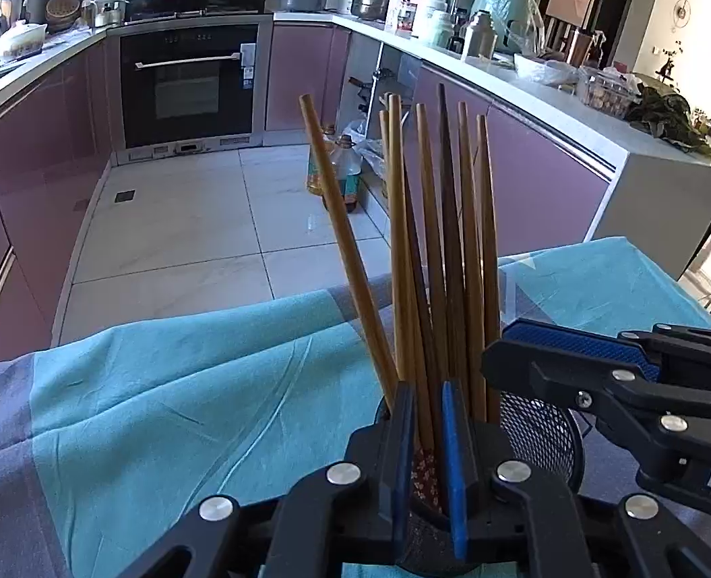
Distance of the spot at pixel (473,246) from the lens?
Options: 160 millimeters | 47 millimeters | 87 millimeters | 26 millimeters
160 millimeters
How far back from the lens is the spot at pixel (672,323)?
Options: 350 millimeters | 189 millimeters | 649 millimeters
350 millimeters
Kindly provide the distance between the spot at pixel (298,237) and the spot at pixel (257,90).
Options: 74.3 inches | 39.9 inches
39.9 inches
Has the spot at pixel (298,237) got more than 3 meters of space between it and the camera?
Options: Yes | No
No
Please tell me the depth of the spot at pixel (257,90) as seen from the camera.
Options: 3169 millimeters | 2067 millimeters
2067 millimeters
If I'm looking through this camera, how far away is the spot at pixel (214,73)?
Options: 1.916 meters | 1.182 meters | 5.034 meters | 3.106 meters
1.916 meters
